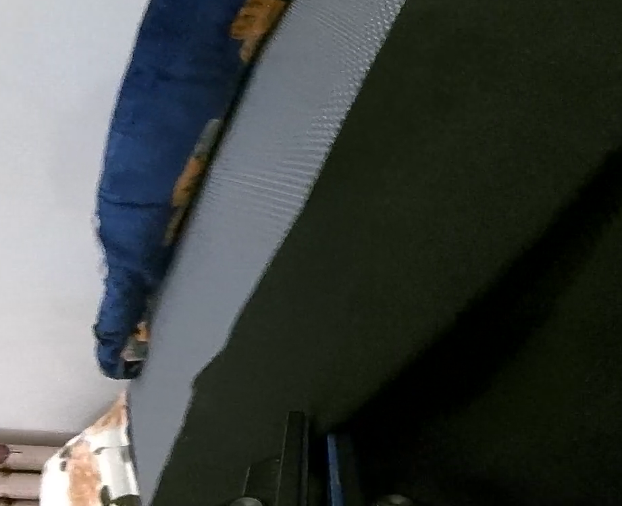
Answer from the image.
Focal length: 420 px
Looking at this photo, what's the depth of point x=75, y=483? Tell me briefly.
Roughly 0.649 m from the viewpoint.
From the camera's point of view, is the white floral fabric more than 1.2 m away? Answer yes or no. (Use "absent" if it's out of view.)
No
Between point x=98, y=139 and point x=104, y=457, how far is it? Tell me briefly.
About 0.562 m.
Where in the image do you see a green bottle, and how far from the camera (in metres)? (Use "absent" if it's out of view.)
absent
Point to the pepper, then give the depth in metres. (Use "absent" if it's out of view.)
absent
